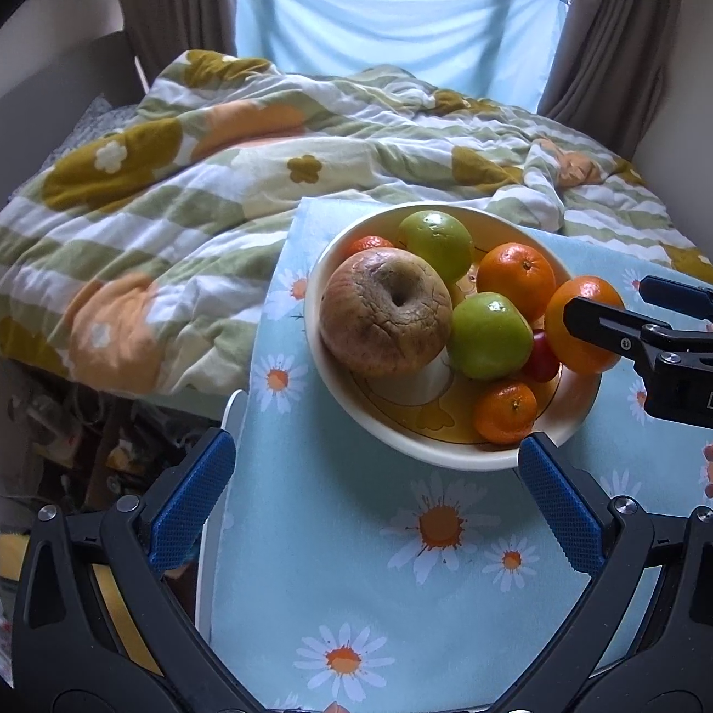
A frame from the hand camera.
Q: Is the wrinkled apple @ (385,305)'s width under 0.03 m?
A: No
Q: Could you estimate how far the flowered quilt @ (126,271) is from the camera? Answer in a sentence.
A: The flowered quilt @ (126,271) lies at roughly 0.458 m from the camera.
